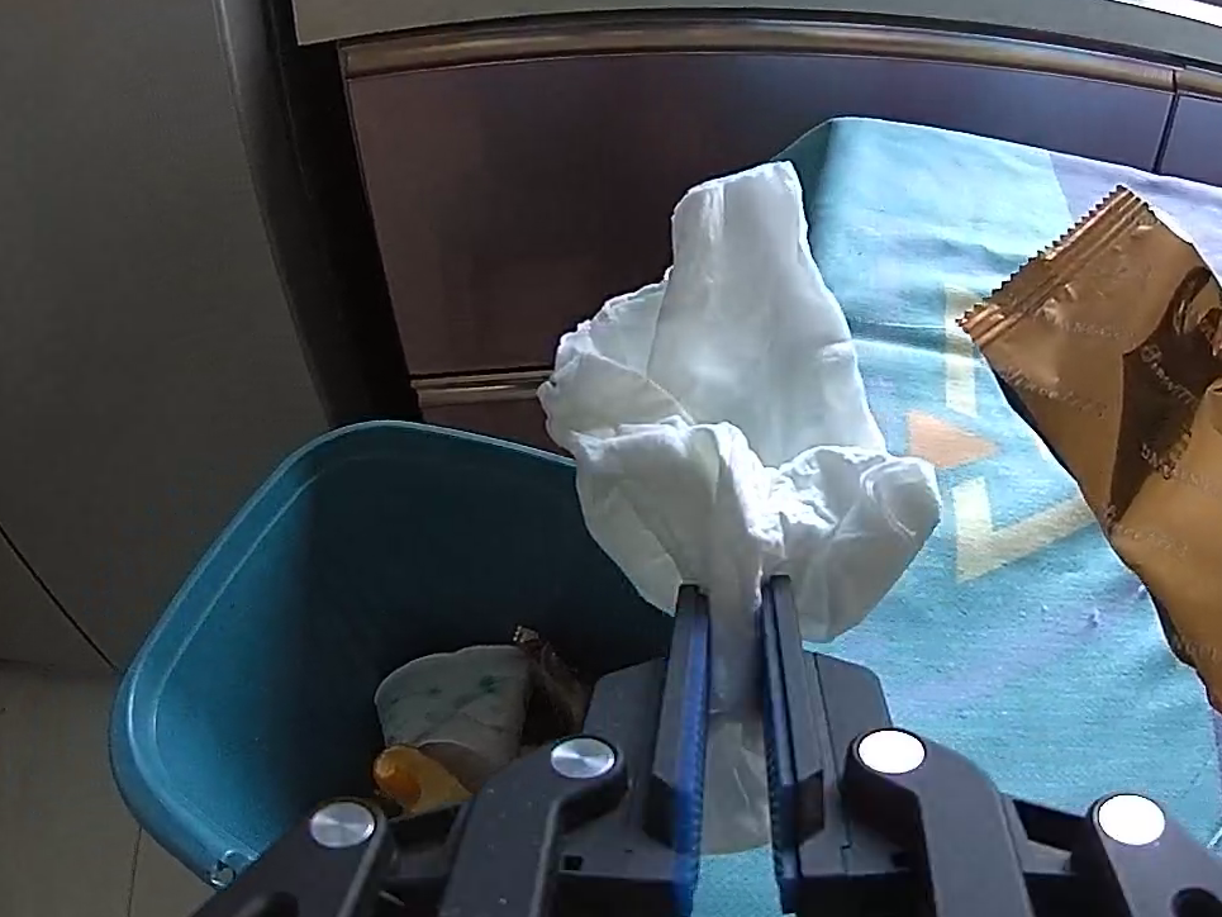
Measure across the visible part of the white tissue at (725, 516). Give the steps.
Real span ≈ 5.2 cm
Edge pixels: (613, 558), (892, 455)
Apparent span = √((892 − 613)² + (558 − 455)²) = 297 px
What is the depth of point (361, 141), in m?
0.539
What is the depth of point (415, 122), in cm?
53.8
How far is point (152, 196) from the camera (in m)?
0.433
